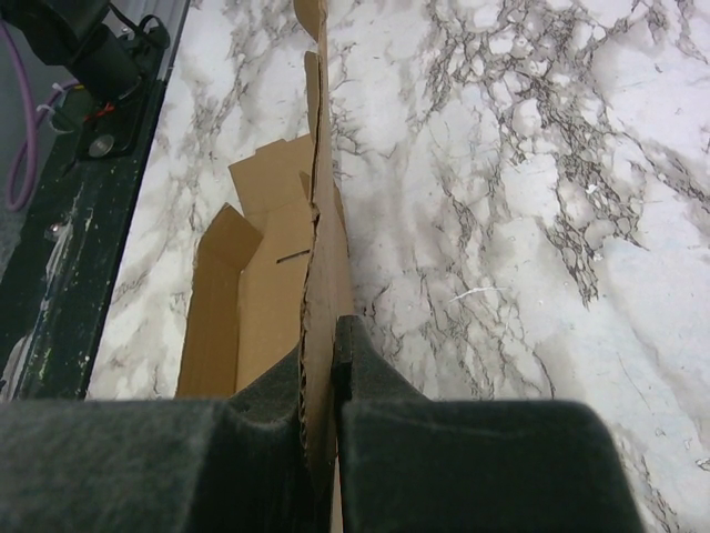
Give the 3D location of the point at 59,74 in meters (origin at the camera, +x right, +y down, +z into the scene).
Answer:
(-0.381, -0.247, 0.551)

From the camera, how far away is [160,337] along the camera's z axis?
35.0cm

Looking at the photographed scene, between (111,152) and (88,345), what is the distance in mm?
210

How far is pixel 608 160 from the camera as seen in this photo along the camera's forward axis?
1.058 feet

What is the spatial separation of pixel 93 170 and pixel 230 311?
0.266m

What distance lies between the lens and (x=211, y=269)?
0.319 metres

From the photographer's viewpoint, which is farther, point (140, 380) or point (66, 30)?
point (66, 30)

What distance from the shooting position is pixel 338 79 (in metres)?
0.430

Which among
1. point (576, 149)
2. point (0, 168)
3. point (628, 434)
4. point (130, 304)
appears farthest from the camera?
point (0, 168)

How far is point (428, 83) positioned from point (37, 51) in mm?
378

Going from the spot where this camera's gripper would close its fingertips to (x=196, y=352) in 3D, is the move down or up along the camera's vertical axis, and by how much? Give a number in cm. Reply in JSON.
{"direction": "down", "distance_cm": 3.6}

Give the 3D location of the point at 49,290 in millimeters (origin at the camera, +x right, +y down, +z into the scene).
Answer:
(-285, 20, 400)

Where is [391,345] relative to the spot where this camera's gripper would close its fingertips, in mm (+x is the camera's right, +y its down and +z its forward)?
(30, 35, 153)

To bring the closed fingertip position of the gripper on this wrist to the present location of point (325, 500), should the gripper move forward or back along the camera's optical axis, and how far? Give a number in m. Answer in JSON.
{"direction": "back", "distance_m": 0.068}

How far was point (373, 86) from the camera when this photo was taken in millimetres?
414

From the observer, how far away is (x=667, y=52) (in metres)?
0.351

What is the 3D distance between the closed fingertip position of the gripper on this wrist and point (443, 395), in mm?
158

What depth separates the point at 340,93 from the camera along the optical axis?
420 millimetres

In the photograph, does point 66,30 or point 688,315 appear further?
point 66,30

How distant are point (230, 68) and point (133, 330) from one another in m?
0.301

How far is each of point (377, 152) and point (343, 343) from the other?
29.1 cm

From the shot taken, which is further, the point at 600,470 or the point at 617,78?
the point at 617,78

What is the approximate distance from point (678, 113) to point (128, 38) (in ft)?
1.963

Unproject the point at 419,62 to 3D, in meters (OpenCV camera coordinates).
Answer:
(0.060, -0.195, 0.413)

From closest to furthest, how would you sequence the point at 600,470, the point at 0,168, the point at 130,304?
the point at 600,470 → the point at 130,304 → the point at 0,168

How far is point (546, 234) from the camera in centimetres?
30.9

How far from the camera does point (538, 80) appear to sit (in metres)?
0.370
